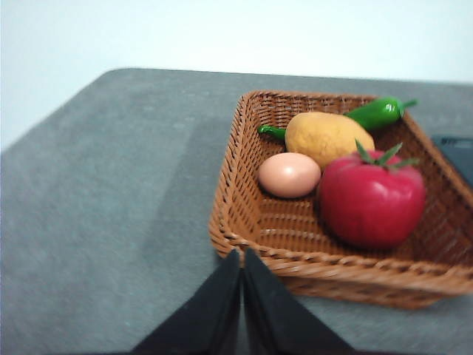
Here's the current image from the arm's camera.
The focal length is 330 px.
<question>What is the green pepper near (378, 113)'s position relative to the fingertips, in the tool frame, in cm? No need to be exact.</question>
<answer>15 to the right, 1 up, 27 forward</answer>
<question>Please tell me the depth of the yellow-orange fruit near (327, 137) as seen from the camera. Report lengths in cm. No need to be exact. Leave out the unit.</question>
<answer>33</answer>
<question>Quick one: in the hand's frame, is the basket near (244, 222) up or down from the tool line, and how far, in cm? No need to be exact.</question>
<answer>5 down</answer>
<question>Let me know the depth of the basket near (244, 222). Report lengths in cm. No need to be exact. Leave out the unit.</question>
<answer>26</answer>
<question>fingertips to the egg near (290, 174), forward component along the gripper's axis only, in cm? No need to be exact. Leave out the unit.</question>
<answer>18</answer>
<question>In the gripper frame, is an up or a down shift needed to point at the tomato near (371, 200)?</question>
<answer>down</answer>
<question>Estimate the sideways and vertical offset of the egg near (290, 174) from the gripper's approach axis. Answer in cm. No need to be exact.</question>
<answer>4 to the right, 3 down</answer>
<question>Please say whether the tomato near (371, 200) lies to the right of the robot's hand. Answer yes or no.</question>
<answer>Yes</answer>
